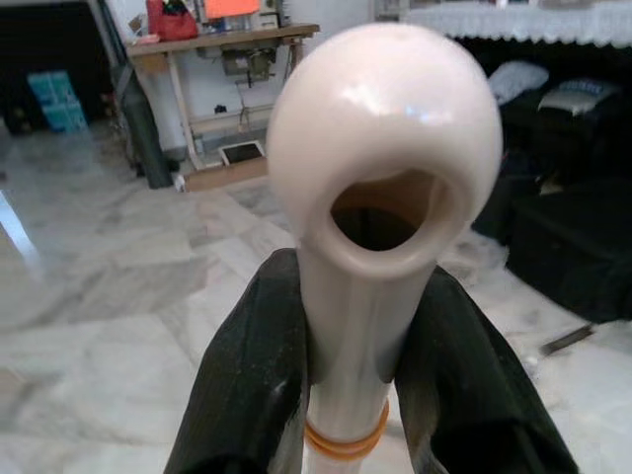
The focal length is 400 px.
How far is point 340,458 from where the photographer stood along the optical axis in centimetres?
10.2

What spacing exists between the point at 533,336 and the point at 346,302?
1.169 m

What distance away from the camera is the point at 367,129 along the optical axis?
0.068 metres

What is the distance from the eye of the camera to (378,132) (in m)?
0.068

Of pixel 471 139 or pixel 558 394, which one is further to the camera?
pixel 558 394

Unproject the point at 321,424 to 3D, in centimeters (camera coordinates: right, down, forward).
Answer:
(0.0, 4.5, 9.6)

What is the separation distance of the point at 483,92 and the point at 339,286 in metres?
0.046

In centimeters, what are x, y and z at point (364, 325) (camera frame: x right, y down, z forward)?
(0.7, 1.5, 6.7)

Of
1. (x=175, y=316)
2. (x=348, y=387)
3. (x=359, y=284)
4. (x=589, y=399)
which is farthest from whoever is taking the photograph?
(x=175, y=316)

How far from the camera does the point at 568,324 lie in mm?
1088

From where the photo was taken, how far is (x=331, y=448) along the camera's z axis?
10.1 cm

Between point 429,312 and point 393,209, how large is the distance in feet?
0.074

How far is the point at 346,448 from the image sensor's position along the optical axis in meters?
0.101

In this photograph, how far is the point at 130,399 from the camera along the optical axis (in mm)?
994

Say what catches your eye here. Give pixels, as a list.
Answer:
- wooden workbench (222, 39)
- orange band (346, 447)

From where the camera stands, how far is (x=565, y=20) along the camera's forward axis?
4.299 feet

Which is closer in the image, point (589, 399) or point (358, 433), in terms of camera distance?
point (358, 433)

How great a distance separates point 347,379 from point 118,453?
103.0 cm
